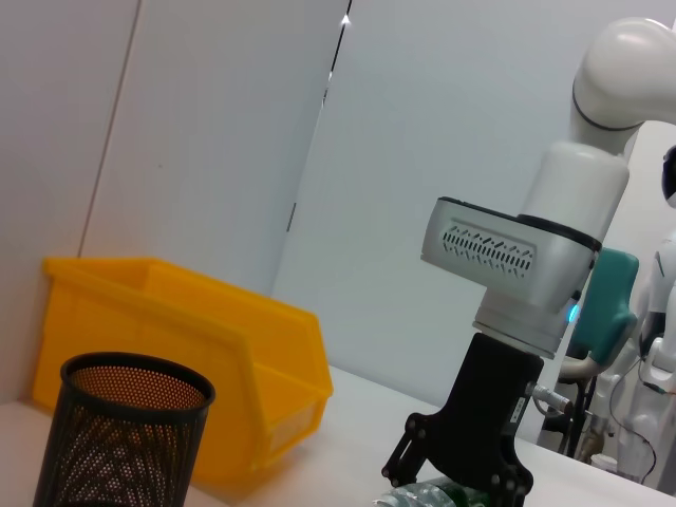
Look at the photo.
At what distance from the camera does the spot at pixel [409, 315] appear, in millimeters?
About 872 mm.
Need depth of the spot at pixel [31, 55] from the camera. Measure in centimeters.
Estimated at 43.8 cm.
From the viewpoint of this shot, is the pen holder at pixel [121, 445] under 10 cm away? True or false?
False.
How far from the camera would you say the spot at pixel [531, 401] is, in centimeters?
The camera is 82.5 cm from the spot at pixel [531, 401].
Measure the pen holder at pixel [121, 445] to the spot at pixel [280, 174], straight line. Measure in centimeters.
Looks like 56.5 cm.
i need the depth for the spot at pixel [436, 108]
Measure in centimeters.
85.3 cm.
